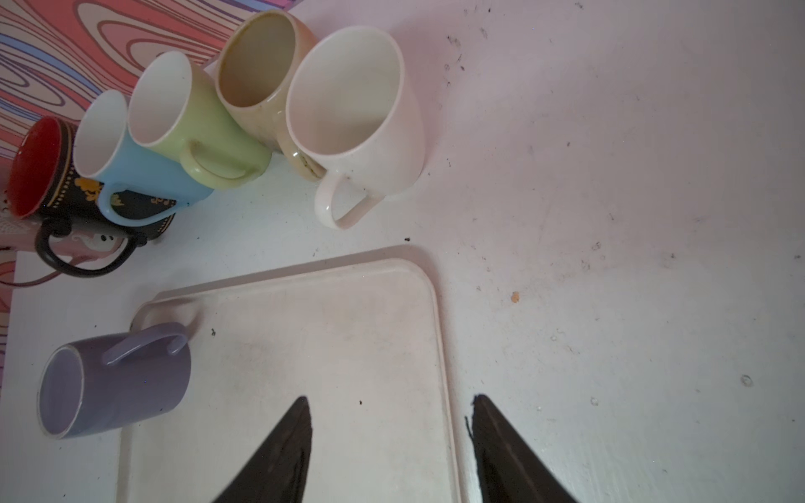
- Relative to the gripper, how far over to the left or right is the tray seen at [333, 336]?
A: left by 1.8 inches
B: right by 1.8 inches
- A
- Should the end effector go left or right so it's aligned with the purple mug seen at [115, 379]?
A: right
B: left
- B
- To center the cream mug seen at [264, 53] on the gripper's axis, what sideways and vertical motion is required?
A: right by 4.2 inches, down by 4.8 inches
B: left by 4.2 inches, down by 4.8 inches
C: right by 4.2 inches, up by 4.8 inches
D: left by 4.2 inches, up by 4.8 inches
- D
